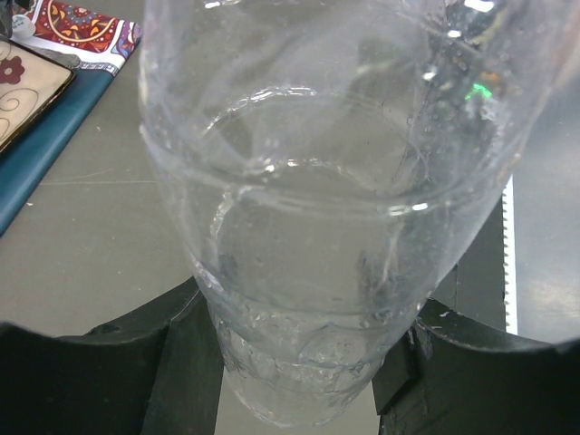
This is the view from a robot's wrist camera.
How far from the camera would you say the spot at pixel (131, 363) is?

6.0 cm.

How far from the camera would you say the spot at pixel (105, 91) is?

44.0 cm.

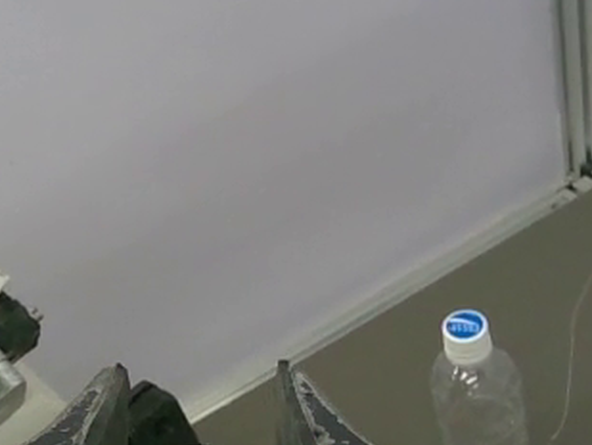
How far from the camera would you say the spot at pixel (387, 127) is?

82.4 cm.

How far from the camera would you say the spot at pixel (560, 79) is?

89.9 cm.

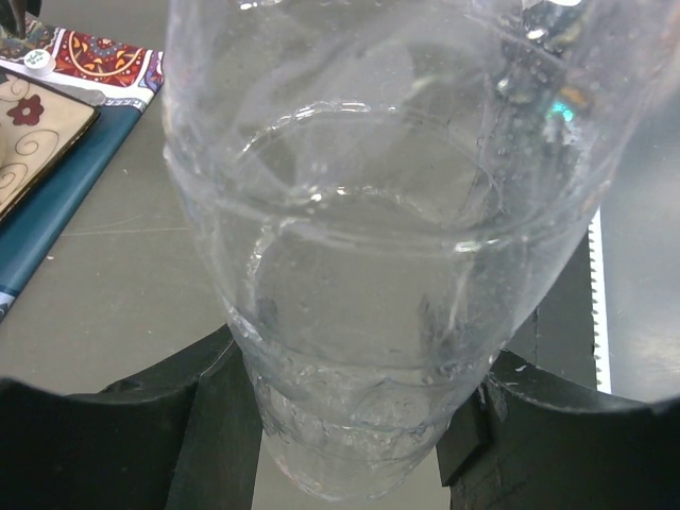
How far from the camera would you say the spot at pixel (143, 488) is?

5.8 cm.

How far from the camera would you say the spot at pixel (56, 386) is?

34.6 cm.

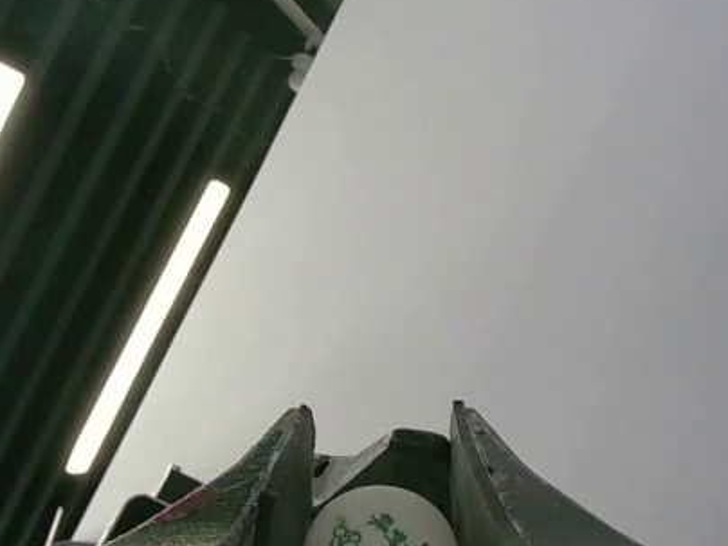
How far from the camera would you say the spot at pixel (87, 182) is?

192.2 cm.

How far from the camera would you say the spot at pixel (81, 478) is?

229.3 cm.

